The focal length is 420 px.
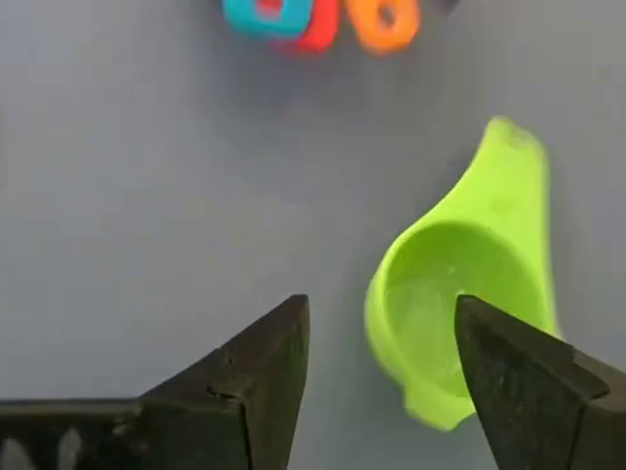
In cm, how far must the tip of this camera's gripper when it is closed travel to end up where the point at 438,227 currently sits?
5.6

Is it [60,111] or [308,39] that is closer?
[308,39]

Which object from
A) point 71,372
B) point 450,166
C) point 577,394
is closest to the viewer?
point 577,394

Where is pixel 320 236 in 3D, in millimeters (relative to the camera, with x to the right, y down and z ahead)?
(3, 1, 178)

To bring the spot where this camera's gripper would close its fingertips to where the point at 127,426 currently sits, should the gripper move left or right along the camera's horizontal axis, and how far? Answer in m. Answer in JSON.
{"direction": "left", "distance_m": 0.034}

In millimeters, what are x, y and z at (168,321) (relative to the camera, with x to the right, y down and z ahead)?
(-51, 31, 156)

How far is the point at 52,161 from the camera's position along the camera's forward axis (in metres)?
0.169

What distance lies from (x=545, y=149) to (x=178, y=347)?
20.6 cm

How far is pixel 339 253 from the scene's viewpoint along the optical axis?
177mm

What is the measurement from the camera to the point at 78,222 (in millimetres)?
163

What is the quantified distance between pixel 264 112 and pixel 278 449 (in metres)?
0.152

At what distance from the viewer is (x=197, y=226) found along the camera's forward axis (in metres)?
0.170

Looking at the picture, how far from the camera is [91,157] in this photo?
0.566 ft

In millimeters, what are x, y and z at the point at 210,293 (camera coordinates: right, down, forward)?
(-38, 22, 162)

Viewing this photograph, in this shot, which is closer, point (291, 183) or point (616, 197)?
point (291, 183)

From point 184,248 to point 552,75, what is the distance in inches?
9.10

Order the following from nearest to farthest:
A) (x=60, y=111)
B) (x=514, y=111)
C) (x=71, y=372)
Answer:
1. (x=71, y=372)
2. (x=60, y=111)
3. (x=514, y=111)

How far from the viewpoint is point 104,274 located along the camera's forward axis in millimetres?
158

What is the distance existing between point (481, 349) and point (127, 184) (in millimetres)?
144

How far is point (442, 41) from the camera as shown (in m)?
0.235

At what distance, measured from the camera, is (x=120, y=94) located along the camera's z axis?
0.606 feet

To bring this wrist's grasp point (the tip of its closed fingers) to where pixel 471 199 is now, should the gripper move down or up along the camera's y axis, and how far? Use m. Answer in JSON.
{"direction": "up", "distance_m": 0.034}

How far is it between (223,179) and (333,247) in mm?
54

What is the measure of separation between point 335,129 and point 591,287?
14.5 centimetres

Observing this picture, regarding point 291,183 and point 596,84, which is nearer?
point 291,183

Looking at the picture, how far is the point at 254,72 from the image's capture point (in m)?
0.202

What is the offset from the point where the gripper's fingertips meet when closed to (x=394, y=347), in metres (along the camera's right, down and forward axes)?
(0.007, 0.016, 0.023)
